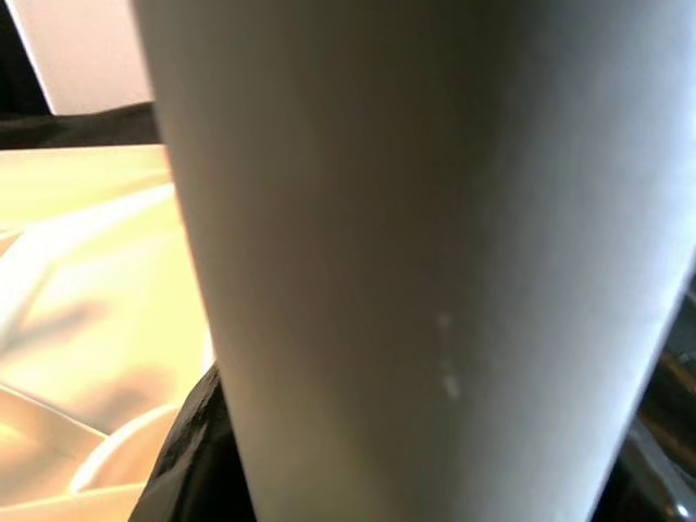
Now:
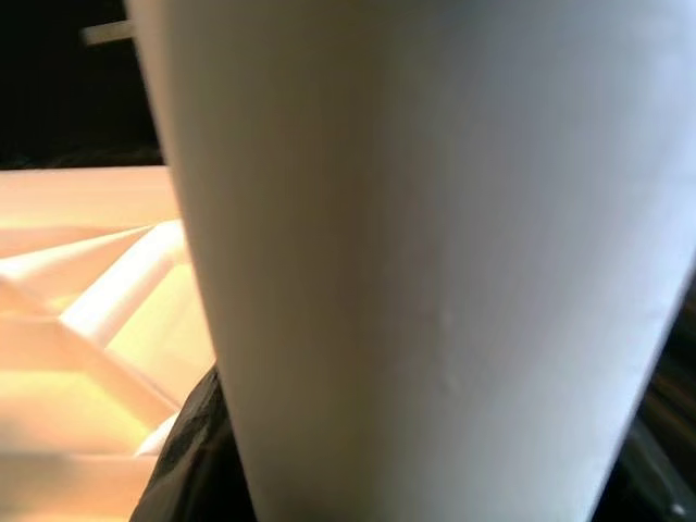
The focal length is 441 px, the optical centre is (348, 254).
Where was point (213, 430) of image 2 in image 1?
on the gripper
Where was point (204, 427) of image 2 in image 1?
on the gripper
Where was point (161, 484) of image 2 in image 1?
on the gripper
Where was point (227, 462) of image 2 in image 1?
on the gripper
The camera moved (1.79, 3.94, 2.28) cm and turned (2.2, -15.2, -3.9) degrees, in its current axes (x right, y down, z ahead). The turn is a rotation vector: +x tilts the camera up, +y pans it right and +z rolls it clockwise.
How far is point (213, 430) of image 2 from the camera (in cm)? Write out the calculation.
Same point in image 1: it moves with the camera, so can't triangulate
Estimated depth ~ 6.2 cm
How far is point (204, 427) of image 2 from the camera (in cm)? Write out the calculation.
Same point in image 1: it moves with the camera, so can't triangulate
Estimated depth ~ 6.2 cm
